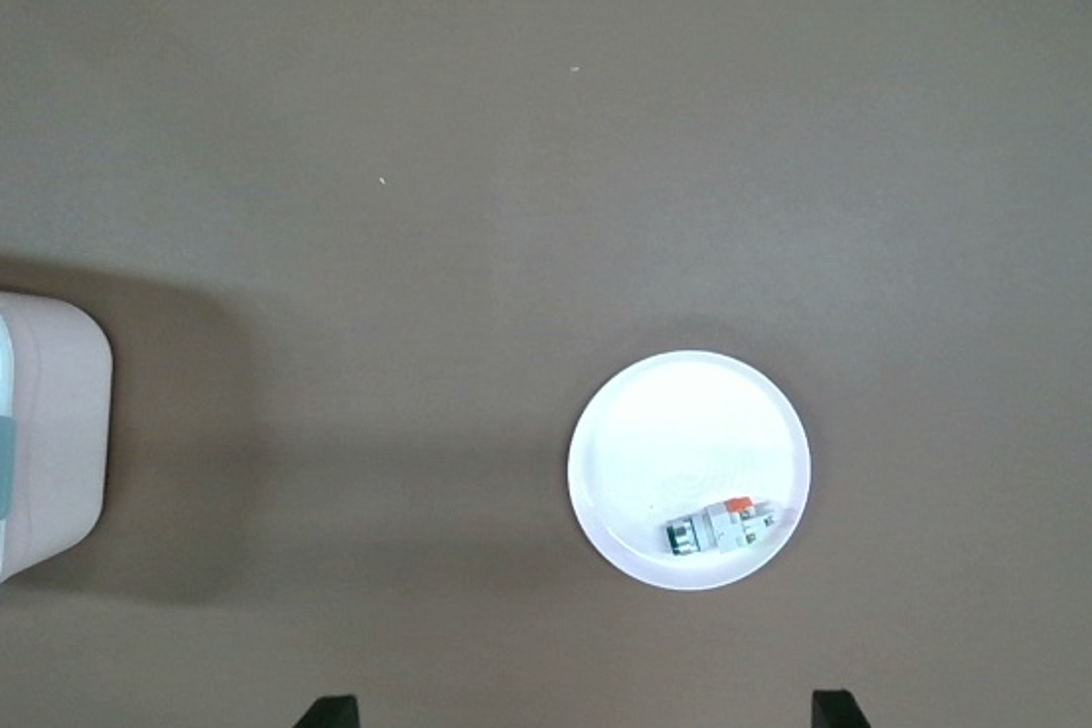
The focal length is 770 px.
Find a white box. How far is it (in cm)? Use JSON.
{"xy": [50, 438], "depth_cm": 51.0}
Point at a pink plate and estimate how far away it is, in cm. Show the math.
Location: (673, 426)
Edges: (603, 555), (775, 383)
Apparent size = √((775 − 603)² + (555 − 383)²) = 243 px
True size ≈ 18.7 cm
Depth = focal length × true size ÷ apparent size = 770 × 18.7 ÷ 243 = 59.3 cm
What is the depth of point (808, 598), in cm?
61.3
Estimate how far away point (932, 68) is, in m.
0.567
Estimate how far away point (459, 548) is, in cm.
60.9
